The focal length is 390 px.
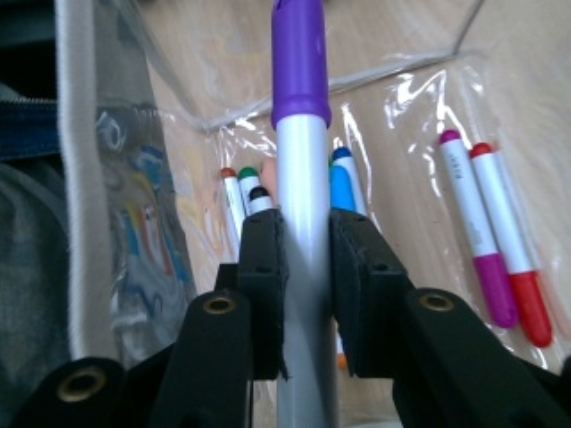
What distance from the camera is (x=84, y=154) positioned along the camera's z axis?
0.084 m

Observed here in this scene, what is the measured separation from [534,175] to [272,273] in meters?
0.266

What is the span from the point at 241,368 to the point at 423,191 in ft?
0.815

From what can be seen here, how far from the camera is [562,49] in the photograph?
28.8 cm

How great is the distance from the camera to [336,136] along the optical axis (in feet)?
0.960

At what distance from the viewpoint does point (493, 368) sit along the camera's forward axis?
0.187ft

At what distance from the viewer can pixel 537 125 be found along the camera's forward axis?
280mm

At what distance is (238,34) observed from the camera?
0.317 meters

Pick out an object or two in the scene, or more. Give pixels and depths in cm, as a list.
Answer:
- red marker (511,241): 25.1 cm
- purple cap (300,61): 12.1 cm
- magenta marker (471,222): 26.0 cm

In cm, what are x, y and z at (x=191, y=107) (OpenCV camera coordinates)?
(-7.5, -8.5, 30.8)

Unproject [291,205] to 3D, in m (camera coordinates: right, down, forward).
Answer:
(0.002, -0.002, 0.108)

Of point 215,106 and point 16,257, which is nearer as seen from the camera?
point 16,257

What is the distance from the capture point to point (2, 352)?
23.5cm

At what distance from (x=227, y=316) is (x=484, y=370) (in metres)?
0.041

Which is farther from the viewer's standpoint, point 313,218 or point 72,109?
point 313,218

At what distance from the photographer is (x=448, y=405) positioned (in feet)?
0.181

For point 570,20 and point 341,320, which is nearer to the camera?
point 341,320

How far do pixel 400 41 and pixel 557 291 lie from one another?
0.686 ft
